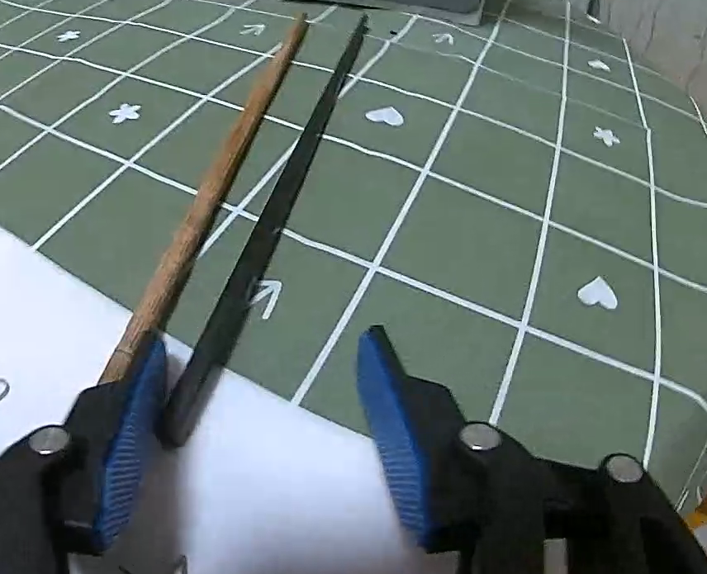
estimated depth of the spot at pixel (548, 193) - 7.3 inches
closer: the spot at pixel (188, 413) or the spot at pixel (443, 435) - the spot at pixel (443, 435)
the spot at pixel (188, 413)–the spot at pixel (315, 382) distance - 1.3 inches
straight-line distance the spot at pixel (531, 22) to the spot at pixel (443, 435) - 12.6 inches
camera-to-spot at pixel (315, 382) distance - 5.1 inches
